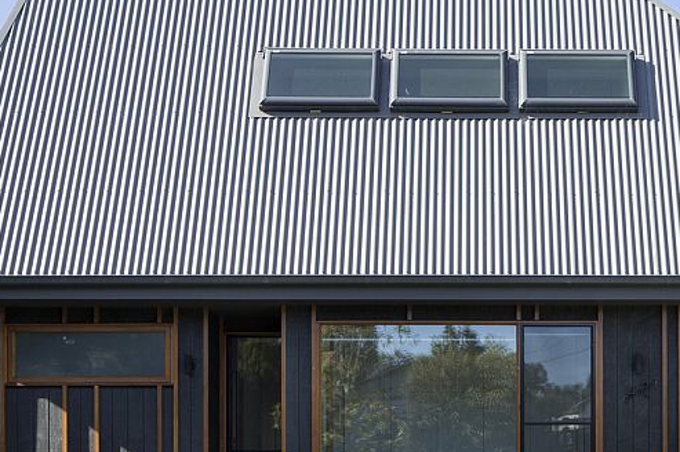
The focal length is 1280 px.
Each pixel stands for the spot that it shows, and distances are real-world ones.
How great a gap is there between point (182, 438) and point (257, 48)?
4832mm

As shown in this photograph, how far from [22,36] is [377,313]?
576 centimetres

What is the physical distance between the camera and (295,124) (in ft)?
46.5

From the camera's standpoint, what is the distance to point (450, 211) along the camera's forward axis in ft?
42.5

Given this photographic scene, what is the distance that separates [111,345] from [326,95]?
11.9 ft

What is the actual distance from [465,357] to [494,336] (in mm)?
351

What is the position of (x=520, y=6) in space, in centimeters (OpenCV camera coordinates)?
(219, -267, 1564)

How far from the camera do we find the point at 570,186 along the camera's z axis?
13190 mm

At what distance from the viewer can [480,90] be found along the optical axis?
14.3m

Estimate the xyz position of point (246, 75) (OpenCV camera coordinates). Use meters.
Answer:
(-1.02, -1.68, 14.82)

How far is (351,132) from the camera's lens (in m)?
14.1

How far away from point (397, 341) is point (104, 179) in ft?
11.5

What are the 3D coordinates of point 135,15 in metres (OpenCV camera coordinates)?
(-2.35, -2.45, 15.75)

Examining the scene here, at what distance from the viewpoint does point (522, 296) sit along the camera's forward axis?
12.1m

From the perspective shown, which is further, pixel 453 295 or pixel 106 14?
pixel 106 14

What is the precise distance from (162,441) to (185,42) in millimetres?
5003

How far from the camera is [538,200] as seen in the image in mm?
13034

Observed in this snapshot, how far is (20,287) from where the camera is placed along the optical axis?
40.8 feet

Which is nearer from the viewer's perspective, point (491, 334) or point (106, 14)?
point (491, 334)

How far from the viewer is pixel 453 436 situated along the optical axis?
1246 centimetres
